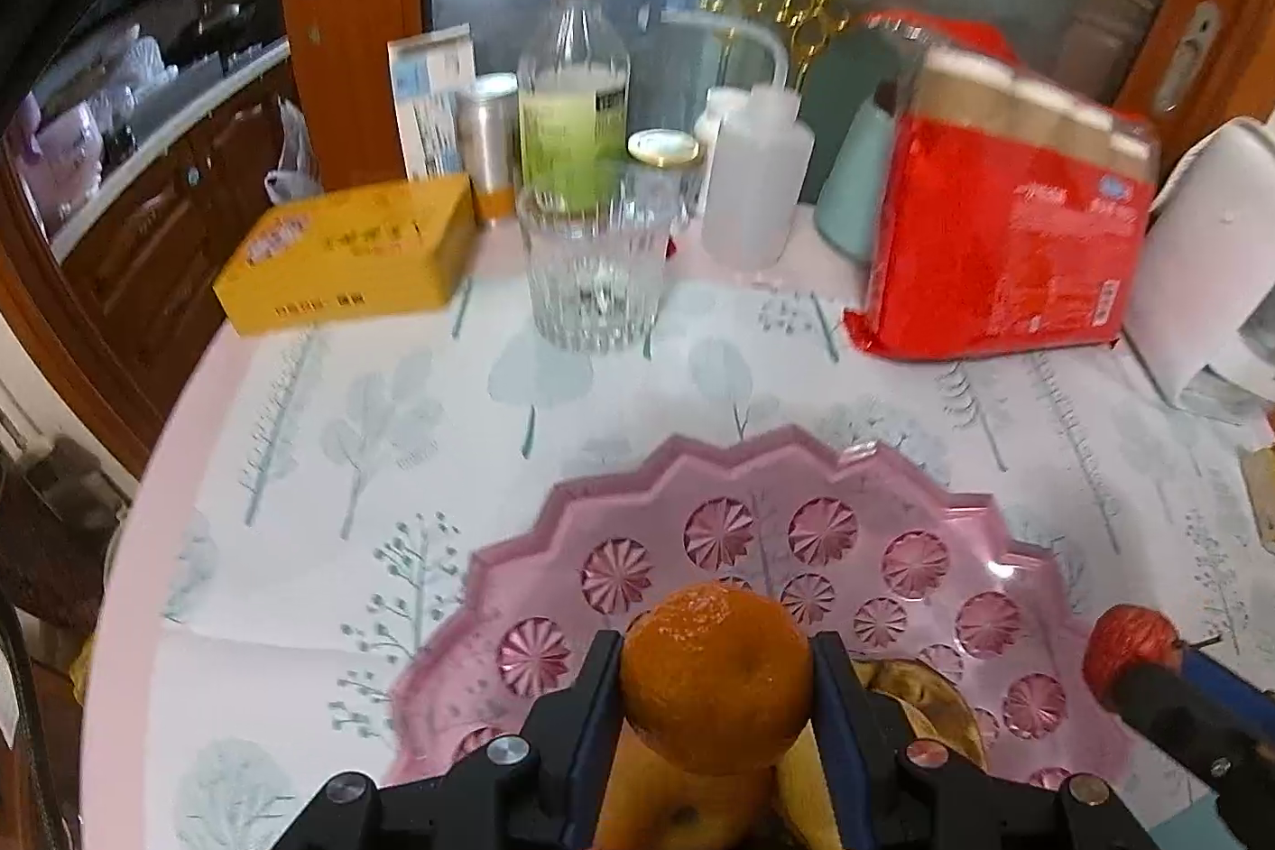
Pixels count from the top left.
toward the yellow box located at (x=388, y=248), the camera-relative depth direction for the orange located at (x=719, y=663): farther
From the camera's view, relative to the red package, the orange located at (x=719, y=663) is on the left.
From the camera's view, relative to the orange located at (x=719, y=663), the yellow box located at (x=388, y=248) is on the left.
To place the tree-print cloth located at (x=374, y=452) at the red package, the robot would have to move it horizontally to the right in the image.
The answer for where the orange located at (x=719, y=663) is vertically in the image relative to the red package is down.
Pushing the red package to the orange located at (x=719, y=663) moves it, in depth from the camera, closer
